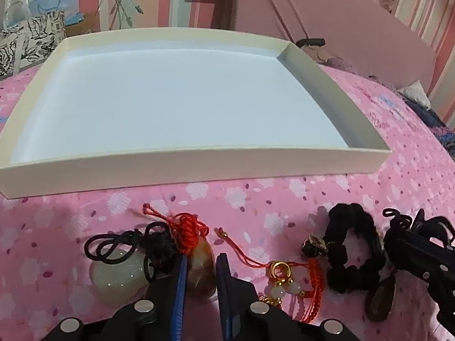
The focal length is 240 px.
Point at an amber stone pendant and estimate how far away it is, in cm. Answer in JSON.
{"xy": [201, 267], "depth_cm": 11.6}
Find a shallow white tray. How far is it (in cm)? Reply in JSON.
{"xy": [185, 173], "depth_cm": 15.2}
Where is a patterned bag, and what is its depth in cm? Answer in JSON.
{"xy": [21, 47], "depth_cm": 36.9}
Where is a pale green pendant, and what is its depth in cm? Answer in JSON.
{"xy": [117, 277], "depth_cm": 11.9}
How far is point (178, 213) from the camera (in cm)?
14.8
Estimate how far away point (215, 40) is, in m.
0.28
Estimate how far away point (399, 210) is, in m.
0.17
